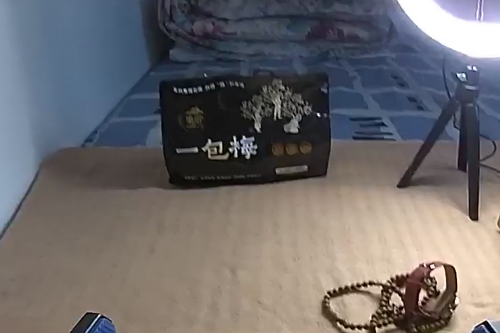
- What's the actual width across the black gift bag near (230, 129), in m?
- Roughly 0.150 m.
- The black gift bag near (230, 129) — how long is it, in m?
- I'd put the black gift bag near (230, 129) at 0.235 m.
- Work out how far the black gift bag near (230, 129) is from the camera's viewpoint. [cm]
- Around 58.0 cm.
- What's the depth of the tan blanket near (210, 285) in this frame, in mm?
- It's about 445 mm away.
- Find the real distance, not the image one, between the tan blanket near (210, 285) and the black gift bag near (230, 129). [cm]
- About 23.2 cm, straight-line.
